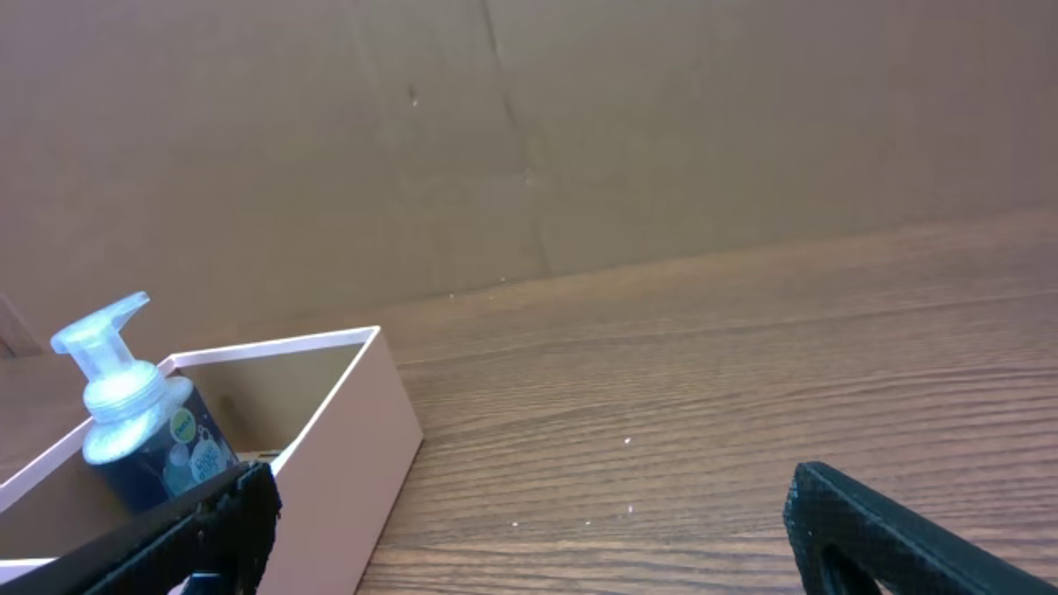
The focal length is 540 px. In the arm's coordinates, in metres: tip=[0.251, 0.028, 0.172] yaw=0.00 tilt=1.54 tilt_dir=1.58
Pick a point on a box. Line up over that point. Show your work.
Box: at (357, 455)
Going straight down, the gripper lands: below the image
Error right in the image ≈ -0.135 m
Error up in the image ≈ 0.177 m
Image right, in the arm's axes = (cos(yaw), sin(yaw)) = (cos(0.00), sin(0.00)) = (1.000, 0.000)
Image up, in the arm's axes = (-sin(yaw), cos(yaw)) = (0.000, 1.000)
Move = error right × image right + error up × image up = -0.135 × (1.000, 0.000) + 0.177 × (0.000, 1.000) = (-0.135, 0.177) m
Goal = tip + move = (0.251, 0.028) + (-0.135, 0.177) = (0.116, 0.205) m
Distance to move = √((-0.135)² + 0.177²) = 0.223 m
Lined up before the move (within 0.02 m)? 0.223 ≥ 0.02, so no
